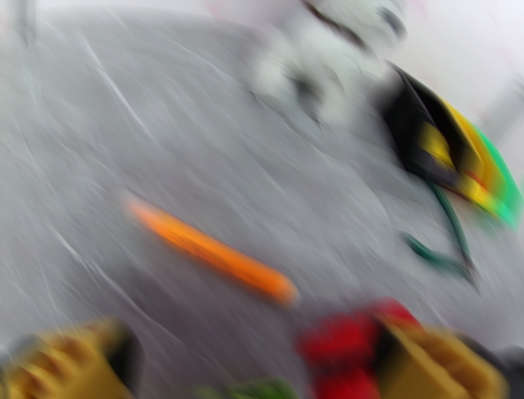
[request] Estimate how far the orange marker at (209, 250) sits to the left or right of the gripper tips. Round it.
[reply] 3 cm to the left
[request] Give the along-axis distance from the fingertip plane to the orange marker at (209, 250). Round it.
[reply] about 8 cm
